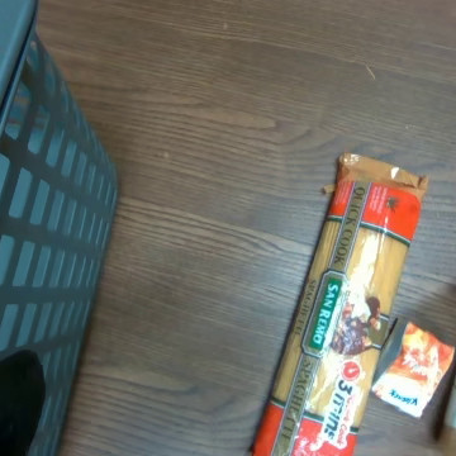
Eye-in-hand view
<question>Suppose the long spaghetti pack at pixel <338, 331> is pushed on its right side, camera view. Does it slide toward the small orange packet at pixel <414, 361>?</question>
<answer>no</answer>
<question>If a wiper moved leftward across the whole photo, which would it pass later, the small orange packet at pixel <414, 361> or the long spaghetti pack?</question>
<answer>the long spaghetti pack</answer>
